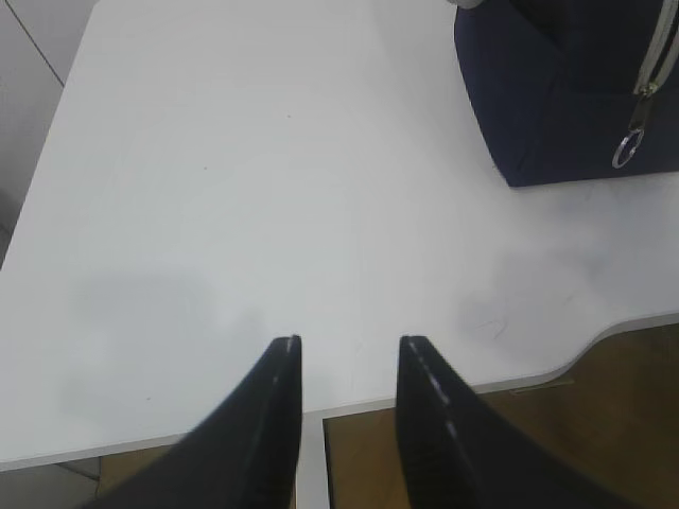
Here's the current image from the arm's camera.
Before grasping the bag at x=573, y=86, what lateral and vertical alignment move is needed? I need it in inches. Format: JSON Use signs: + is left and up.

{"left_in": -5.3, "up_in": 1.9}

